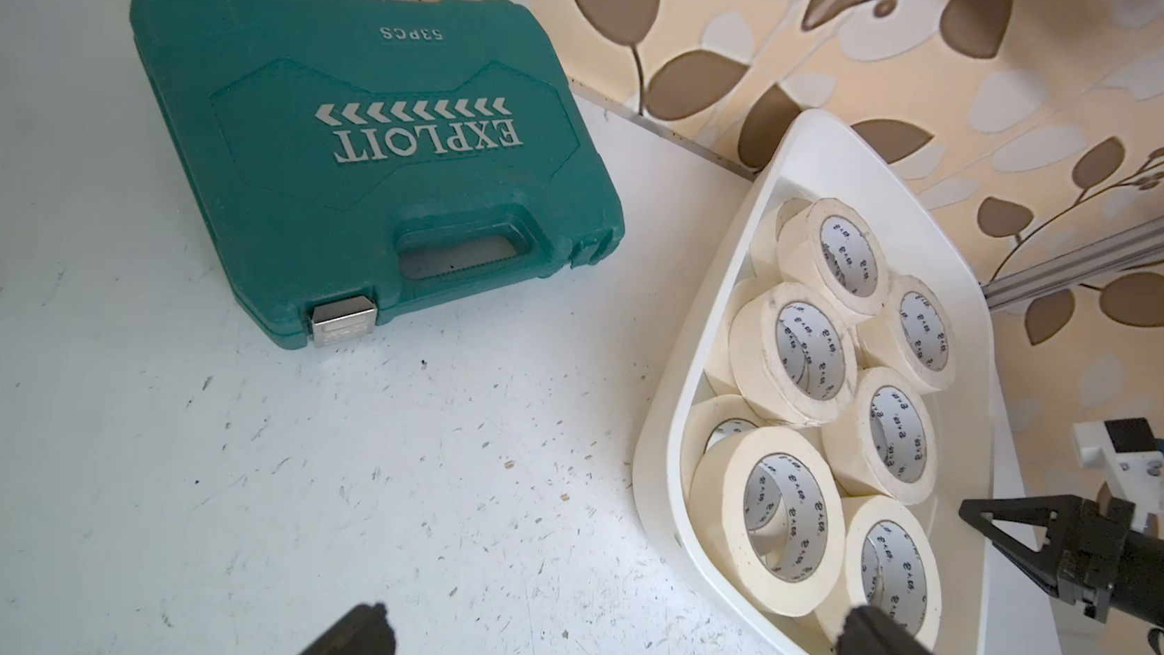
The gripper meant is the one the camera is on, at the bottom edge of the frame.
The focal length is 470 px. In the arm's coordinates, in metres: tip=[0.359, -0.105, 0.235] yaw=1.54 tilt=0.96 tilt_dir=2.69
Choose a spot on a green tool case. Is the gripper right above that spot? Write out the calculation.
Green tool case: at (355, 142)
Going straight down, the gripper lands at: (428, 584)
Error right in the picture ≈ -0.081 m
Error up in the picture ≈ 0.219 m
Picture right, in the arm's axes = (cos(yaw), sin(yaw)) = (cos(1.54), sin(1.54)) = (0.031, 1.000)
Picture up, in the arm's axes = (-sin(yaw), cos(yaw)) = (-1.000, 0.031)
Move = error right × picture right + error up × picture up = -0.081 × (0.031, 1.000) + 0.219 × (-1.000, 0.031) = (-0.222, -0.074) m
Goal = tip + move = (0.359, -0.105) + (-0.222, -0.074) = (0.137, -0.179) m
Distance to move = √((-0.222)² + (-0.074)²) = 0.234 m
Lined up (within 0.02 m)? 0.234 ≥ 0.02, so no
